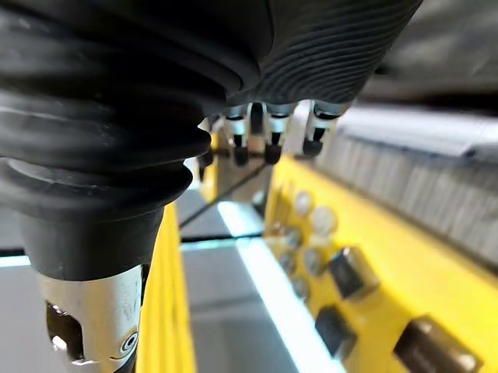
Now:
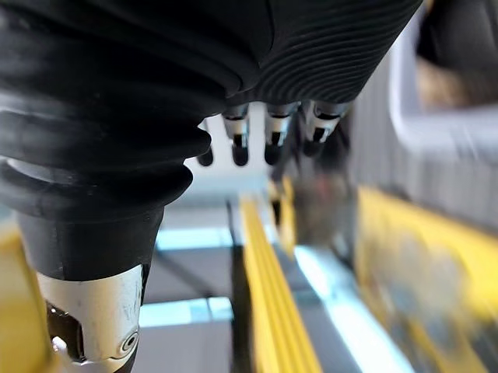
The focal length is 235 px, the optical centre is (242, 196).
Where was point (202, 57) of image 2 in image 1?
on the gripper
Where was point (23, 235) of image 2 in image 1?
on the gripper
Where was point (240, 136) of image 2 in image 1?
on the gripper
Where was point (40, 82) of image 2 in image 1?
on the gripper
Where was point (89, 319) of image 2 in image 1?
on the gripper
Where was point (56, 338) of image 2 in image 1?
on the gripper
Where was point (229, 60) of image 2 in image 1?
on the gripper
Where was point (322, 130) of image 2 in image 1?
on the gripper
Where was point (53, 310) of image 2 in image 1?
on the gripper
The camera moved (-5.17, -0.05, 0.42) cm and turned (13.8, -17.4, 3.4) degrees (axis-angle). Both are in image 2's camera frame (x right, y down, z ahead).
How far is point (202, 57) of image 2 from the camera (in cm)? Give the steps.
Same point in image 1: it moves with the camera, so can't triangulate
Estimated depth ~ 5.1 cm
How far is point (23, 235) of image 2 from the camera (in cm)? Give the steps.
Same point in image 1: it moves with the camera, so can't triangulate
Estimated depth ~ 5.6 cm
